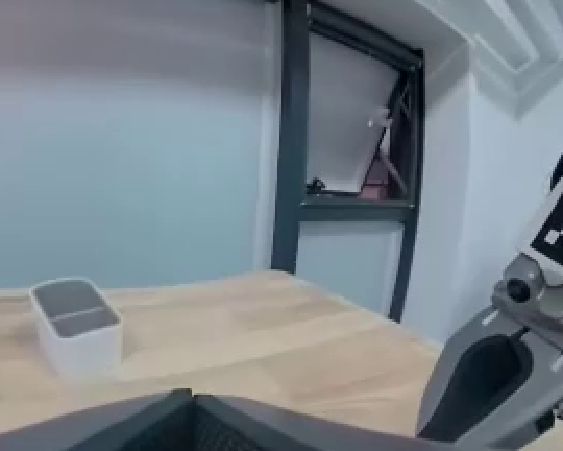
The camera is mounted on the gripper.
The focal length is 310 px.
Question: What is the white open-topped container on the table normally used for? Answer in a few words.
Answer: Holding and organizing small items

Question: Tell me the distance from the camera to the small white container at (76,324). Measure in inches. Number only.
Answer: 13

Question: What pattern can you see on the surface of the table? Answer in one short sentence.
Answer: The table has a light wood-grain pattern.

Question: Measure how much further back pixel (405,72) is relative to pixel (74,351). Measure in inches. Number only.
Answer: 59

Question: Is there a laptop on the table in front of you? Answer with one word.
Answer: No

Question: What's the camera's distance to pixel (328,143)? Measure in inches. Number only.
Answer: 66

